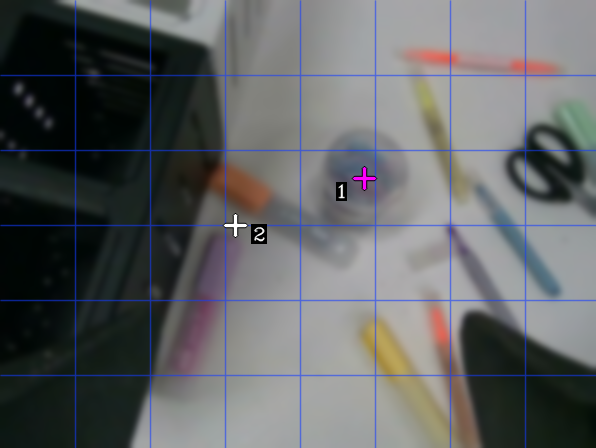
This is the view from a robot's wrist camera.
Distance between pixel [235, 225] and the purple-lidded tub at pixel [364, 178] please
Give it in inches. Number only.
4.0

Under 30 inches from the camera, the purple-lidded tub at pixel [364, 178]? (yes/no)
yes

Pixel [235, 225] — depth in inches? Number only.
14.7

